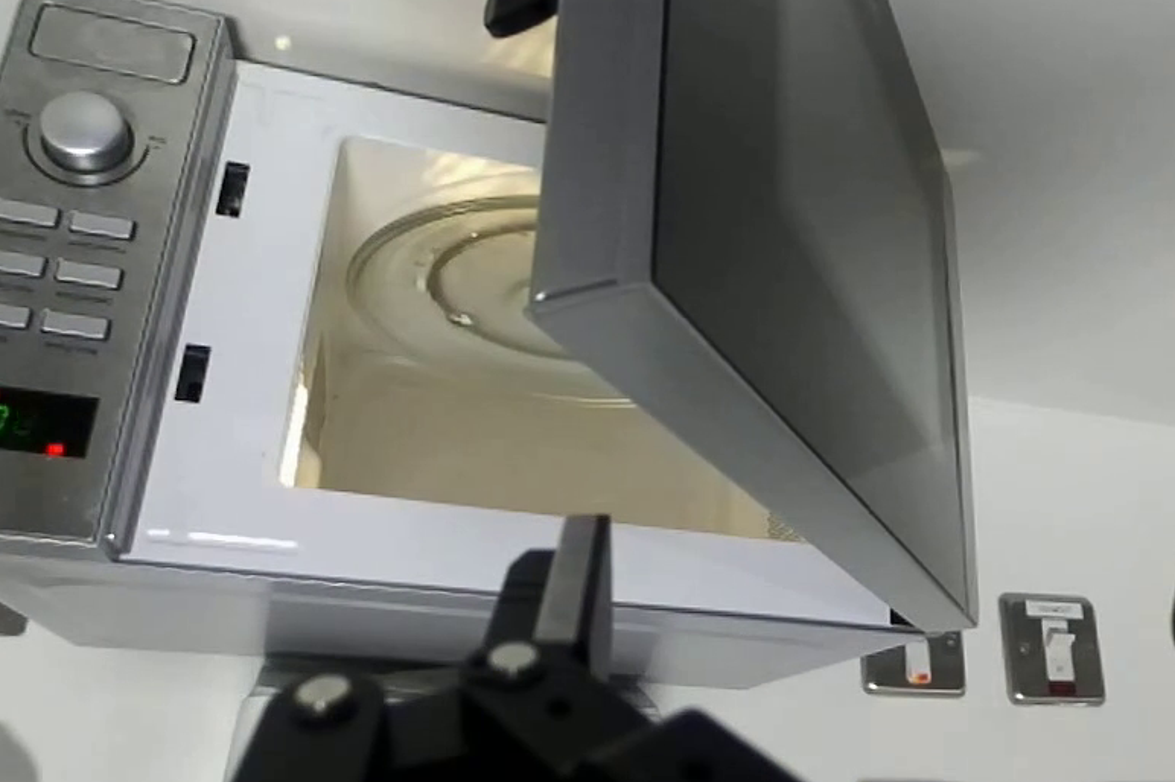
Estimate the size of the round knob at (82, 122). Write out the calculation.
Actual span: about 3.4 cm
Edges: (79, 92), (89, 172)
Span in pixels = sqrt((89 - 79)^2 + (172 - 92)^2) = 81 px
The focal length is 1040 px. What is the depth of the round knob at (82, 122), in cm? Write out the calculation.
Distance from the camera = focal length * actual span / span in pixels = 1040 * 3.4 / 81 = 43.7 cm
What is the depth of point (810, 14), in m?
0.32
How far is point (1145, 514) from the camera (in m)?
0.90
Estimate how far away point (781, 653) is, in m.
0.56
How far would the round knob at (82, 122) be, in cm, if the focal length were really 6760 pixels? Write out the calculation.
Distance from the camera = focal length * actual span / span in pixels = 6760 * 3.4 / 81 = 283.8 cm
